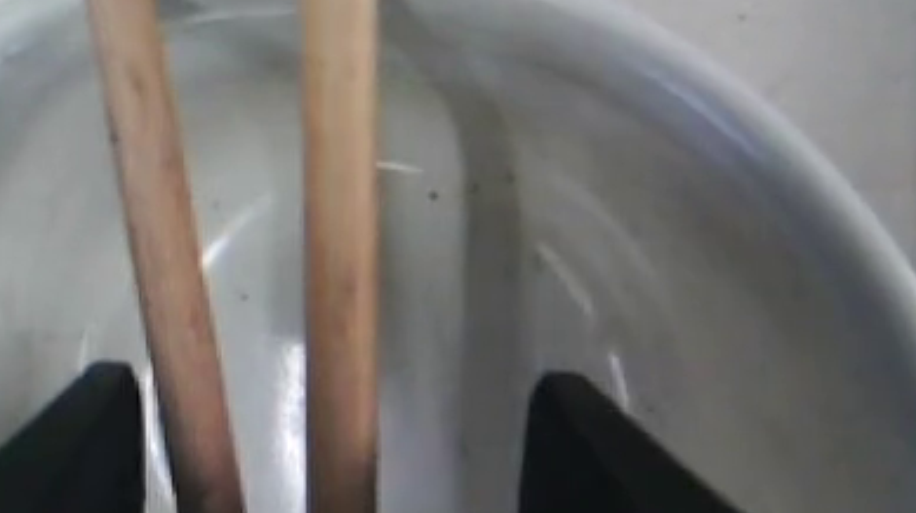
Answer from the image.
<question>Lateral offset direction of the bowl at x=684, y=255 relative to the TCP: left or right?
Options: right | left</question>
<answer>right</answer>
<question>Hand frame: the bowl at x=684, y=255's up/down offset from the tool axis? I need it in inches.</question>
<answer>Up: 0.6 inches.</answer>
<question>Compute the left/right, up/down and forward/back components of the move to the chopsticks at x=342, y=114, in the hand frame.
Options: right: 0.1 inches / up: 1.6 inches / forward: 0.1 inches | right: 0.1 inches / down: 1.6 inches / forward: 0.1 inches</question>
<answer>right: 0.1 inches / up: 1.6 inches / forward: 0.1 inches</answer>
<question>How far must the end effector move forward until its tips are level with the bowl at x=684, y=255?
Options: 0.2 inches | 1.0 inches | 0.3 inches | 0.6 inches</question>
<answer>1.0 inches</answer>
